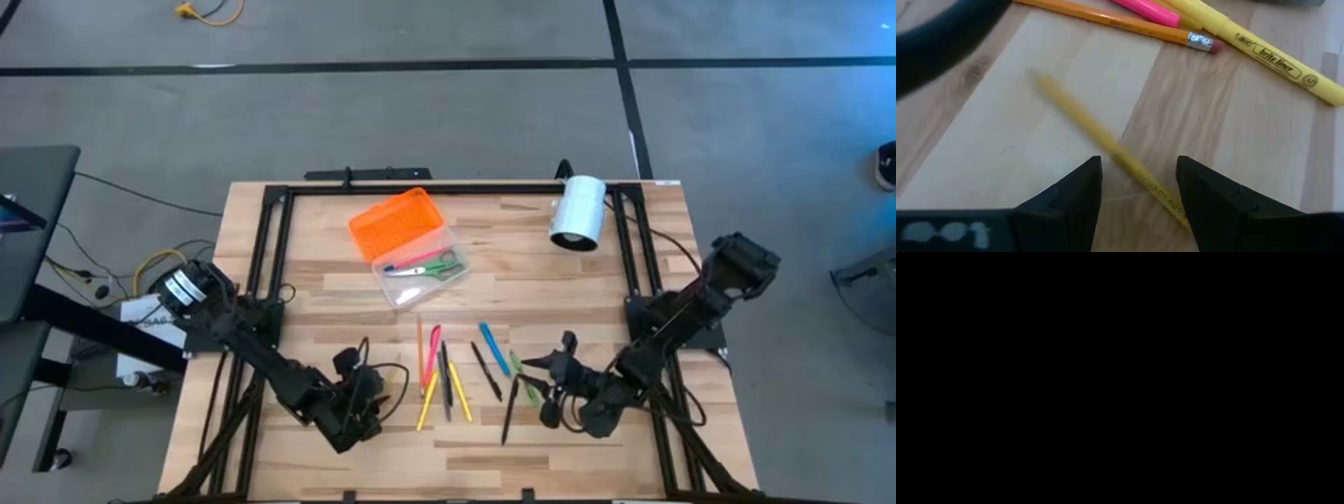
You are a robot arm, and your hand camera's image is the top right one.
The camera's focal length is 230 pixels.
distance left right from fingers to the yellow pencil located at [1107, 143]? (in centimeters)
1.8 cm left or so.
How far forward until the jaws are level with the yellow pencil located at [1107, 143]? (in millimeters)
The yellow pencil located at [1107, 143]: 10 mm.
